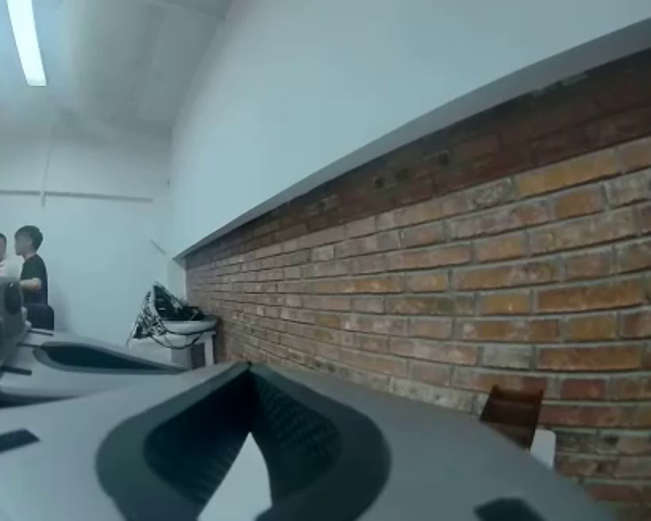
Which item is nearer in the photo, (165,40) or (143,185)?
(165,40)

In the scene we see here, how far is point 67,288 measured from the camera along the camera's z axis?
4.653 feet

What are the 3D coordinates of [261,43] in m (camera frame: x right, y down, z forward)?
(-0.239, -1.040, 0.878)

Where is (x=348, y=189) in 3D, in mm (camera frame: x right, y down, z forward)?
(81, -230, 789)

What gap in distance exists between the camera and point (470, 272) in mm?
551

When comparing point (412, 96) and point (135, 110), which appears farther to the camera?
point (135, 110)

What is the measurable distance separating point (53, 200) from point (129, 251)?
1.004 metres

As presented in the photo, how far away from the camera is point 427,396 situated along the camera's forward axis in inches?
23.65

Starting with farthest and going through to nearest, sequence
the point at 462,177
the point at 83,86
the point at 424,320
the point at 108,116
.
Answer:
the point at 108,116 → the point at 83,86 → the point at 424,320 → the point at 462,177

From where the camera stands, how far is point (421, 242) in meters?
0.634

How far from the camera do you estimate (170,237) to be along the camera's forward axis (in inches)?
84.81

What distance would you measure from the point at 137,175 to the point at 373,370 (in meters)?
2.857

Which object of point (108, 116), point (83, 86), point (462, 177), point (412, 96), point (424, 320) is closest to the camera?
point (412, 96)

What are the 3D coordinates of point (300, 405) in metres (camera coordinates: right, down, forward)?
(-0.006, 0.048, 0.074)

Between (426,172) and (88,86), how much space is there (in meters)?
2.929

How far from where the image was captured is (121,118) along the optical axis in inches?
71.91

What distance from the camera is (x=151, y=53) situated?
1264mm

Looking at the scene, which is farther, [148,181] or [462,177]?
[148,181]

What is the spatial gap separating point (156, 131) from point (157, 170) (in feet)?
1.906

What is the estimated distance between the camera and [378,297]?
28.46 inches

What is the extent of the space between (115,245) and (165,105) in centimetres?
164.8

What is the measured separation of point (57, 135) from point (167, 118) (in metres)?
1.316

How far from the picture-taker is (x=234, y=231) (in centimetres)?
138.6
